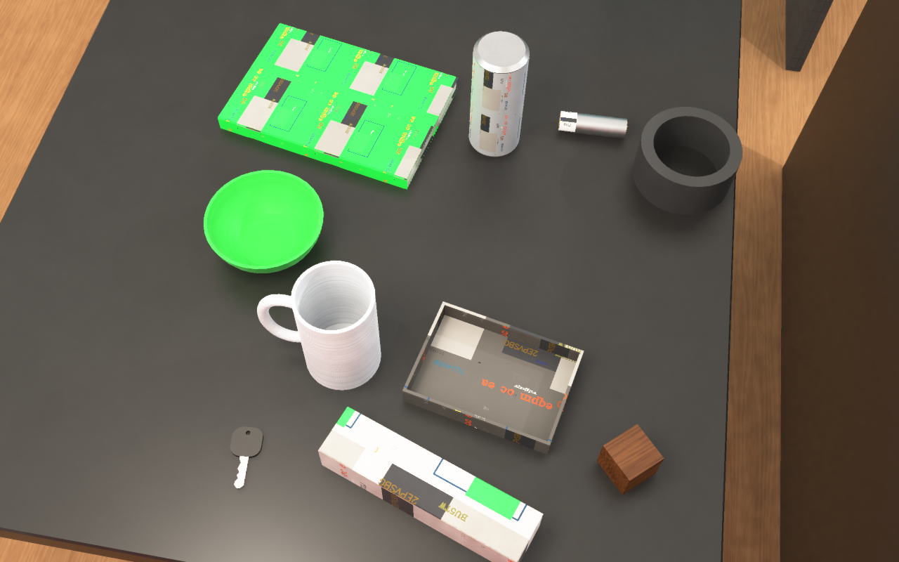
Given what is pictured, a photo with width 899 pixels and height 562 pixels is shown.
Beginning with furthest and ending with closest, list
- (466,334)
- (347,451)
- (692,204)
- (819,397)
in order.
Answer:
(819,397) → (692,204) → (466,334) → (347,451)

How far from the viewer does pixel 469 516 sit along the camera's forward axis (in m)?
0.80

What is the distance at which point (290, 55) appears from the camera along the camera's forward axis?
107.1cm

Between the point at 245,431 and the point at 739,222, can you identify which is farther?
the point at 739,222

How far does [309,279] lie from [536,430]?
0.24m

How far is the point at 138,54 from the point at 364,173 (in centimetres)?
30.6

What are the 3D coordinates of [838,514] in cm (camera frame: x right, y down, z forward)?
(52.2, 31.3, 132.2)

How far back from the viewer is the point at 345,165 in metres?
1.01

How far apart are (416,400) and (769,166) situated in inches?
51.05

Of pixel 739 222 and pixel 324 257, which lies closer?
pixel 324 257

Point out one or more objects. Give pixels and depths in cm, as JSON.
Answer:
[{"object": "box", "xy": [430, 488], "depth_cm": 80.7}, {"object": "book", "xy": [340, 105], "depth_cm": 103.7}]

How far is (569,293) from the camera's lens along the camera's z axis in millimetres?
945

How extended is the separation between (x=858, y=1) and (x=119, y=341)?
1.87 meters

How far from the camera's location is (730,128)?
0.99 m

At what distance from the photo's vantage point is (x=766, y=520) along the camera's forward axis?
1579 millimetres

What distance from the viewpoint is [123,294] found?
0.94 m

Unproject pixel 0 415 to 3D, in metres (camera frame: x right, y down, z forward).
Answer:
(-0.398, 0.119, 0.872)

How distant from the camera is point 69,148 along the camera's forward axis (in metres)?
1.02
